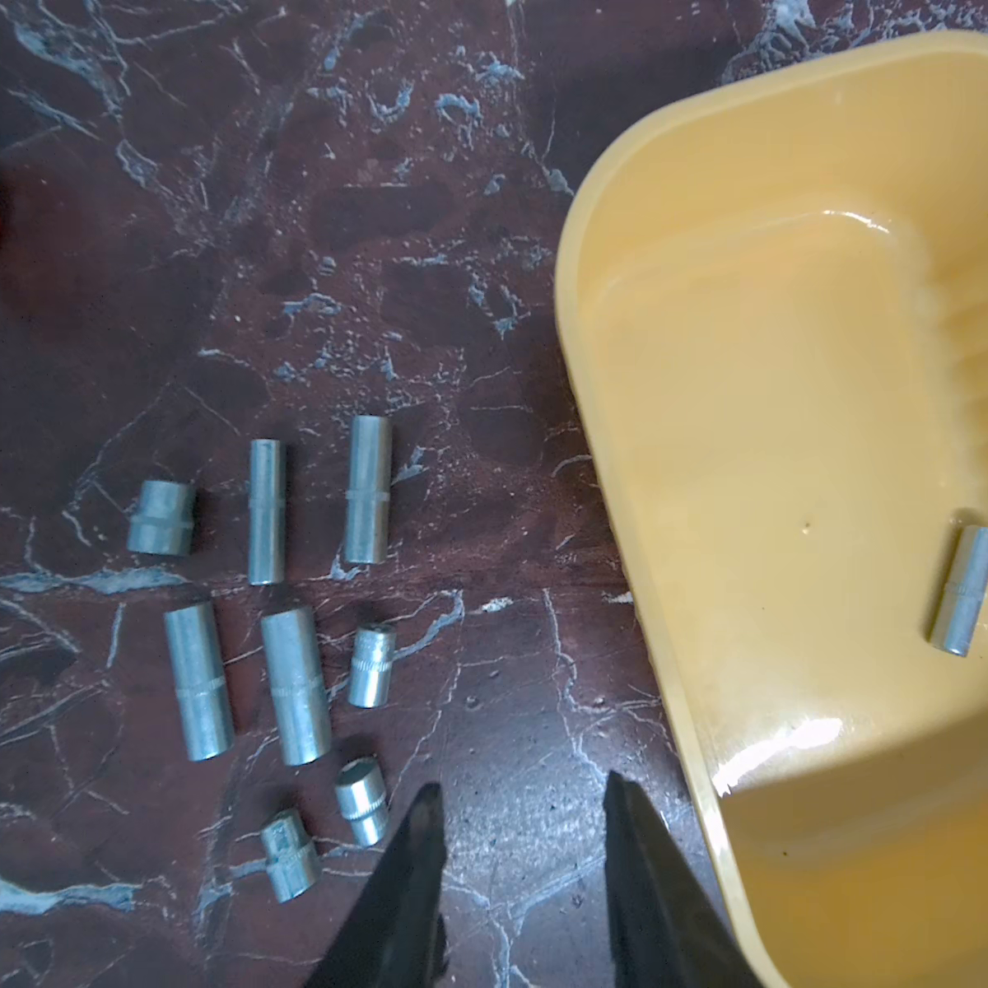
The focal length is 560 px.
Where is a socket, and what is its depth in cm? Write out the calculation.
Pixel: (965, 589)
Edges: (946, 652), (981, 525)
Size in pixels = sqrt((981 - 946)^2 + (652 - 525)^2) = 132 px
Actual size ≈ 4.5 cm
Depth = focal length * actual size / size in pixels = 560 * 4.5 / 132 = 19.1 cm
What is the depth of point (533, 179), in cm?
21.0
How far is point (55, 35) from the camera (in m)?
0.200
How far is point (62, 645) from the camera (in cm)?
19.5
